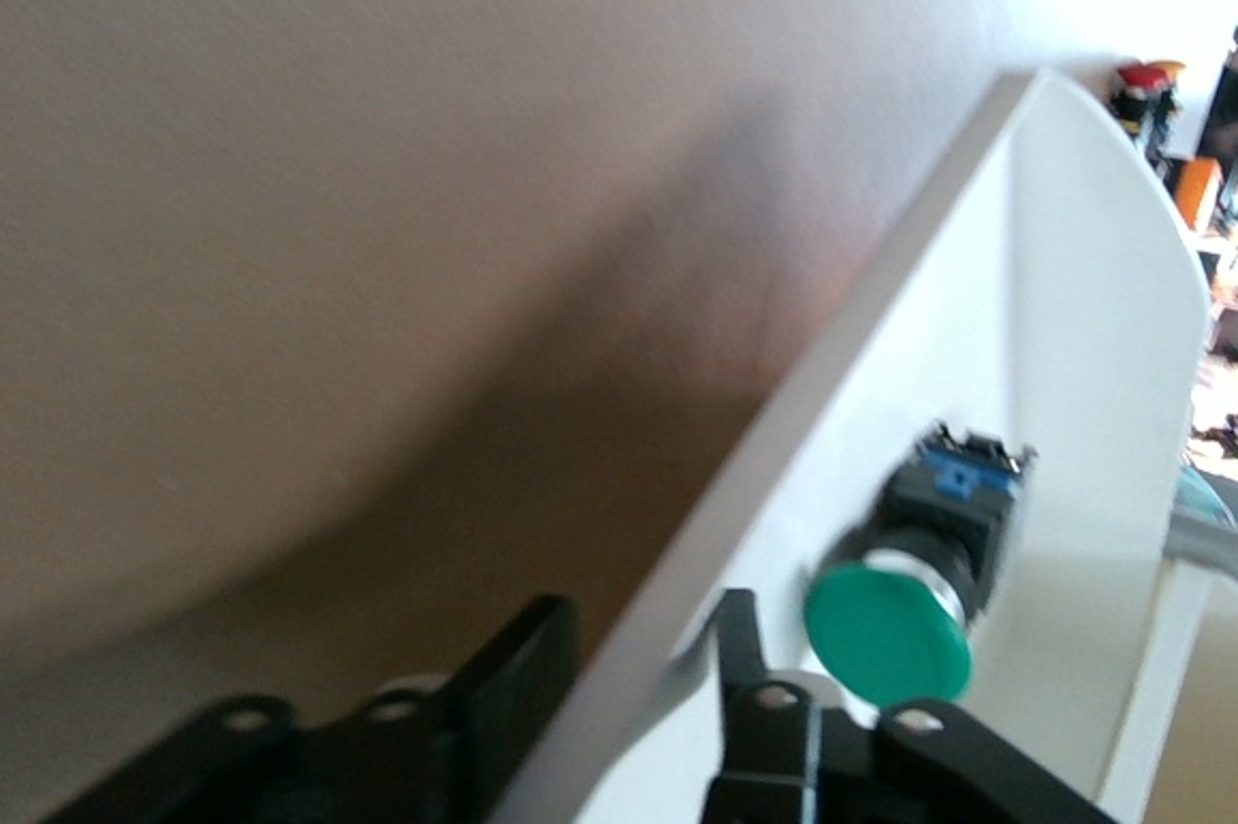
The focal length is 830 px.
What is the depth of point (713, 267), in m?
0.255
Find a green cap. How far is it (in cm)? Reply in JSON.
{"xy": [880, 630], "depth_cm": 17.6}
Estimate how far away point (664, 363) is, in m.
0.249
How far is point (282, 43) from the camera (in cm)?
13.2
